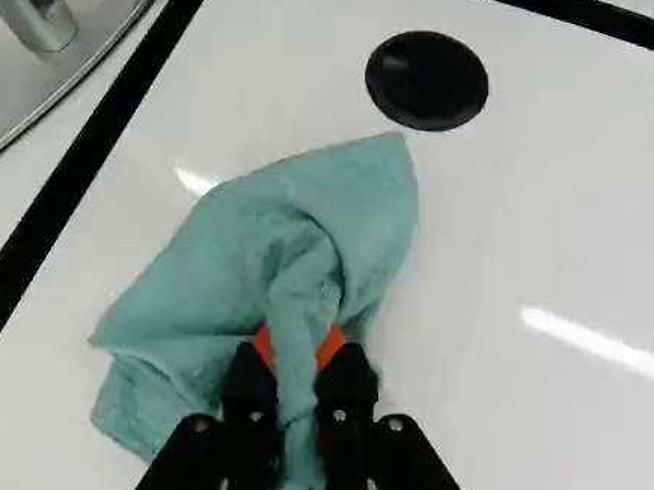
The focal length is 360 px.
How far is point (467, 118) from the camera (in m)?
0.25
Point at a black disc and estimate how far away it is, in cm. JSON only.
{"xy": [427, 79], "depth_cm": 26.1}
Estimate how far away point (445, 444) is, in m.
0.20
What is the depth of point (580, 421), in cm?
19.8
